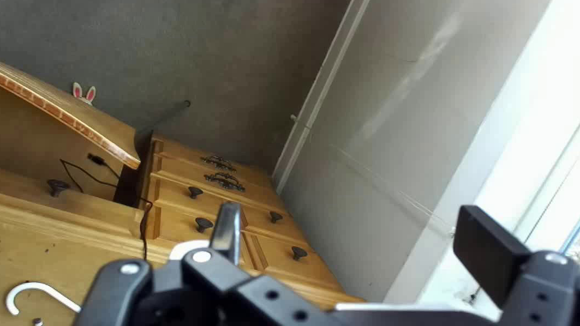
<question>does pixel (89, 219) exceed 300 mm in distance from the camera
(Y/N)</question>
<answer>Y</answer>
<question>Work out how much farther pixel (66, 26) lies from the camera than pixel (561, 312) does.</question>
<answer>The front-to-back separation from pixel (561, 312) back to pixel (66, 26) is 990 mm.</answer>
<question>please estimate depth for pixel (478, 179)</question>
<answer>The depth of pixel (478, 179) is 555 mm.</answer>
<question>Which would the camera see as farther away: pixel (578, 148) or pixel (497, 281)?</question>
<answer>Of the two, pixel (578, 148) and pixel (497, 281), the farther is pixel (578, 148).</answer>
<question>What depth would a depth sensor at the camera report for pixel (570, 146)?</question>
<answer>The image puts pixel (570, 146) at a depth of 549 mm.</answer>
